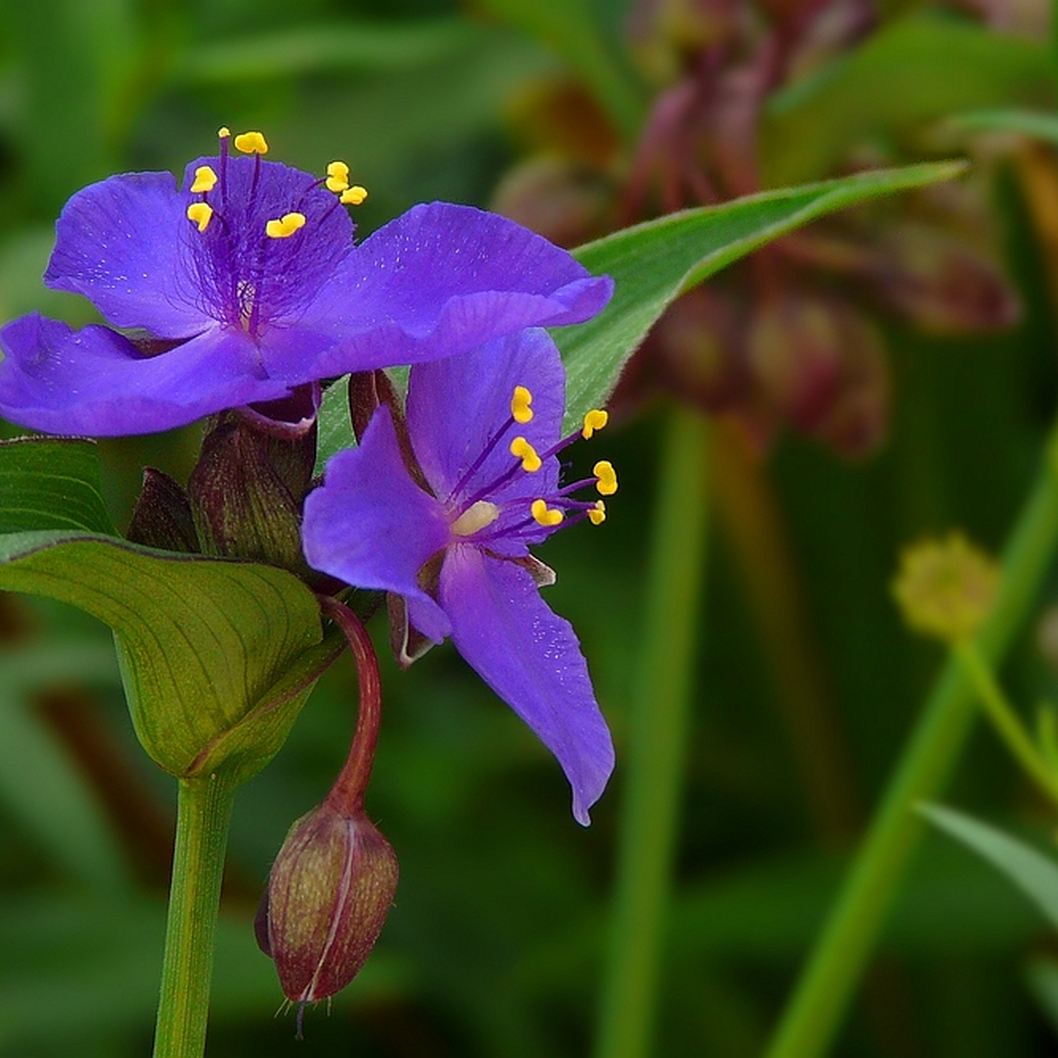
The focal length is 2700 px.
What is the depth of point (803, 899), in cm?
36.9
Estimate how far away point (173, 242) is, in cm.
19.1
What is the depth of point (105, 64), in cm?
38.7
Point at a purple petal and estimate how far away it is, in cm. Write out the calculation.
Location: (445, 288)
Edges: (299, 323), (607, 278)
Size in the image = √((607 − 299)² + (323 − 278)²) = 311 px
Physical size ≈ 2.1 cm
Distance from the camera = focal length × physical size ÷ size in the image = 2700 × 2.1 ÷ 311 = 18.2 cm
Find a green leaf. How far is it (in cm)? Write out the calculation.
Location: (693, 261)
Edges: (559, 347), (960, 162)
Size in the image = √((960 − 559)² + (347 − 162)²) = 442 px
Physical size ≈ 3.1 cm
Distance from the camera = focal length × physical size ÷ size in the image = 2700 × 3.1 ÷ 442 = 18.9 cm
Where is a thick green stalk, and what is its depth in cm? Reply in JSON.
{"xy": [920, 783], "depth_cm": 27.5}
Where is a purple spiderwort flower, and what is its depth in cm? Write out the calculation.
Location: (262, 296)
Edges: (0, 334), (610, 281)
Size in the image = √((610 − 0)² + (334 − 281)²) = 612 px
Physical size ≈ 4.1 cm
Distance from the camera = focal length × physical size ÷ size in the image = 2700 × 4.1 ÷ 612 = 18.1 cm
